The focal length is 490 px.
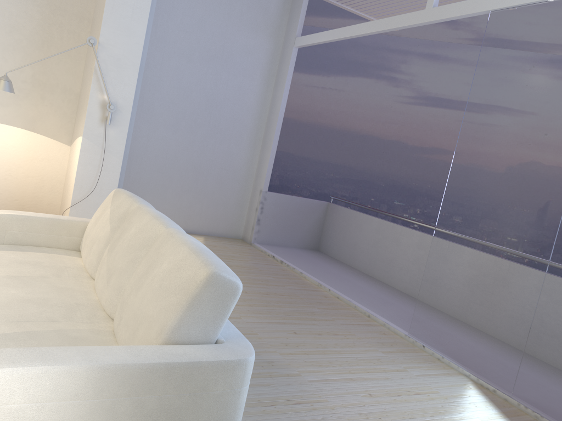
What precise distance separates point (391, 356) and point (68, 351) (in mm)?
2715

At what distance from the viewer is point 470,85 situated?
8.87 metres

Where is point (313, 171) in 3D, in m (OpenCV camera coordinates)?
(0.67, -0.79, 9.95)

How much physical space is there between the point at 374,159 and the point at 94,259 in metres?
7.45

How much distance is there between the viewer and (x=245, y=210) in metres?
6.99

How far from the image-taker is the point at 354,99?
31.6ft

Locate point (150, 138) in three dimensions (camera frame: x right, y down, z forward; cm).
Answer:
(-165, -91, 615)

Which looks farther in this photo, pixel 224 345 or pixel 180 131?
pixel 180 131

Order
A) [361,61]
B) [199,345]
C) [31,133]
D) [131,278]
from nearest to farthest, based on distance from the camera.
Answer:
[199,345]
[131,278]
[31,133]
[361,61]

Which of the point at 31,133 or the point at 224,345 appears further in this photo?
the point at 31,133

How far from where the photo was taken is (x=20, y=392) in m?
1.32

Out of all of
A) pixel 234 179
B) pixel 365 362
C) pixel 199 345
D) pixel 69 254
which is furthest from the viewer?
pixel 234 179

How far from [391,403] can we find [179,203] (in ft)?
14.2

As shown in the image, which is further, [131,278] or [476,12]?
[476,12]

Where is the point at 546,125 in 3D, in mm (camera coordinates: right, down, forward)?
(1809, -578, 3317)

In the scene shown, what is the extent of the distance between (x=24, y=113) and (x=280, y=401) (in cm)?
350

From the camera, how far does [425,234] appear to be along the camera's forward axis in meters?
5.56

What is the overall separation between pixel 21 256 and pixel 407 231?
167 inches

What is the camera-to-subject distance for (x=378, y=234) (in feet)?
20.4

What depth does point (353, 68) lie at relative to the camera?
31.5ft

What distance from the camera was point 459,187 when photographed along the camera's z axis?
388 cm

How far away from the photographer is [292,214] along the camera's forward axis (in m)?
6.99

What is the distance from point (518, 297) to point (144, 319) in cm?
262
